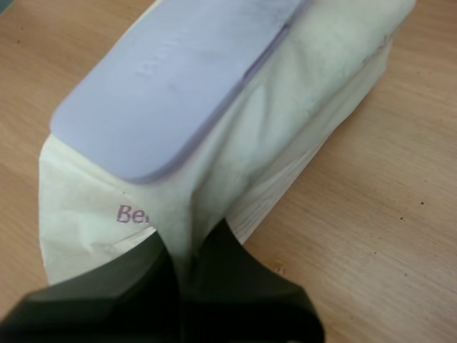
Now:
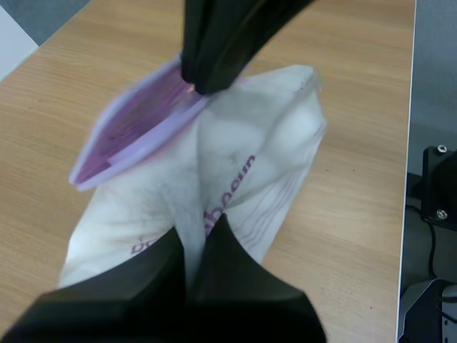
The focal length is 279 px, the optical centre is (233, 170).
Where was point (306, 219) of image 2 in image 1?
[444, 112]
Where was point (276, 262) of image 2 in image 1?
[390, 162]
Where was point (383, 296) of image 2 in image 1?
out of view
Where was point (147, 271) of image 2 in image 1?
on the gripper
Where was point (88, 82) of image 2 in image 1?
out of view
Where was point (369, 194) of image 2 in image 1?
out of view
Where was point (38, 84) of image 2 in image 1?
out of view
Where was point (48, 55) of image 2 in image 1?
out of view
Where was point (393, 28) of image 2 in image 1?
out of view
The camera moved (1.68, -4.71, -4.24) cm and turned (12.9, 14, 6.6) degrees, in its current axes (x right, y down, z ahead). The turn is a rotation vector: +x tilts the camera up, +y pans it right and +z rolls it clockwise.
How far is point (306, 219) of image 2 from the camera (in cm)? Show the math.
Same point in image 1: (444, 112)
Lens distortion: small
Without the rotation = (444, 112) rotated by (-12.9, -14, -6.6) degrees = (345, 163)
Disparity in y = 163 - 219 = -56 px
Pixels from centre = 163 - 170 = -7 px
Depth = (focal length · move down - pixels from centre · move ahead) / disparity = (279 · (-4.71) - (-7) · (-4.24)) / (-56) = (-1314.09 - 29.68) / (-56) = -1343.77 / (-56) = 24.0 cm
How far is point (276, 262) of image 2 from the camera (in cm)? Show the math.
Same point in image 1: (390, 162)
Lens distortion: small
Without the rotation = (390, 162) rotated by (-12.9, -14, -6.6) degrees = (313, 210)
Disparity in y = 210 - 262 = -52 px
Pixels from centre = 210 - 170 = 40 px
Depth = (focal length · move down - pixels from centre · move ahead) / disparity = (279 · (-4.71) - 40 · (-4.24)) / (-52) = (-1314.09 - (-169.6)) / (-52) = -1144.49 / (-52) = 22.0 cm
